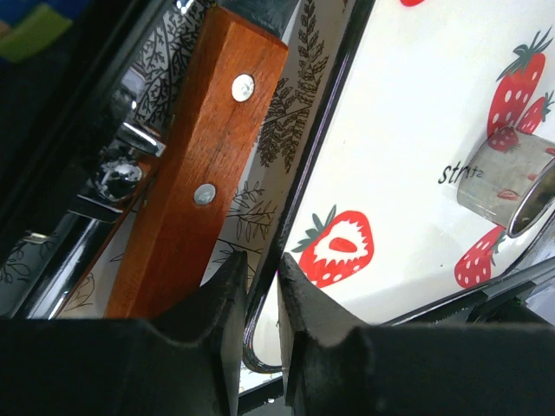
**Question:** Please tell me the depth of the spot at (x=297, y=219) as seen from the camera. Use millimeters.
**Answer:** That's 153 millimeters.

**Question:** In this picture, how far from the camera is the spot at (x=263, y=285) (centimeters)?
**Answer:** Around 14.2 centimeters.

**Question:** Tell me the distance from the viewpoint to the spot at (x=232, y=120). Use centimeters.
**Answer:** I'd estimate 9.7 centimeters.

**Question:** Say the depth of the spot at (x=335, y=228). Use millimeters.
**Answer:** Looks like 172 millimeters.

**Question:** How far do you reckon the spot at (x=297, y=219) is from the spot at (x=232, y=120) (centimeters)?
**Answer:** Estimated: 6.5 centimeters.

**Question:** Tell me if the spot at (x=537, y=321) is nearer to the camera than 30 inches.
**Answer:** yes

